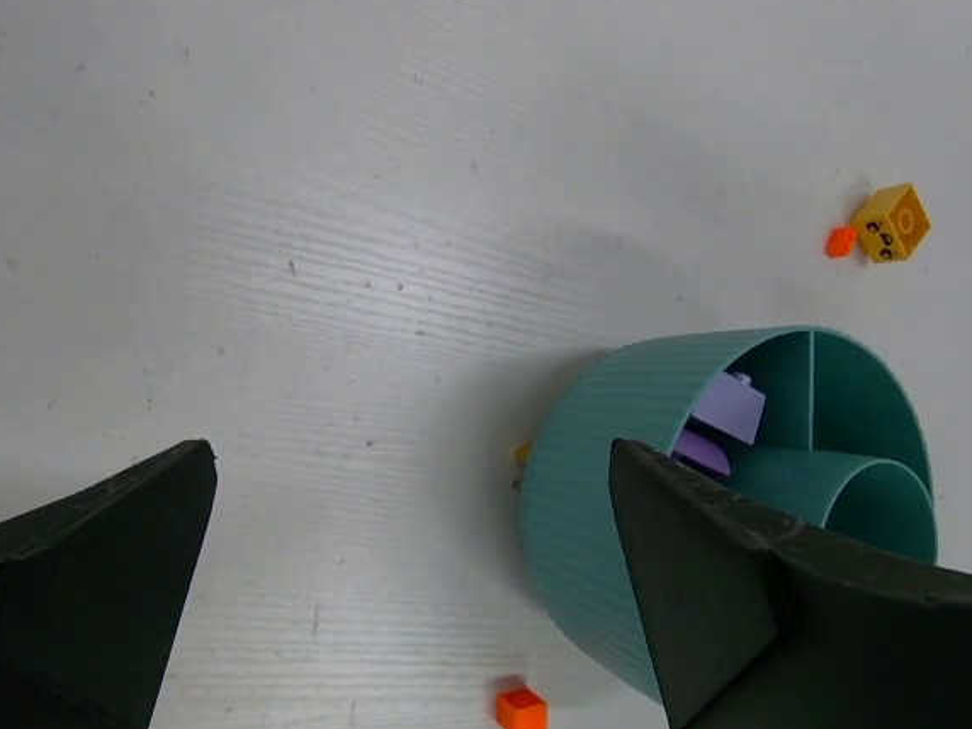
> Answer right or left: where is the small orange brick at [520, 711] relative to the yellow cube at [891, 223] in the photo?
Left.
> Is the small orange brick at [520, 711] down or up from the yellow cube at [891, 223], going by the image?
Down.
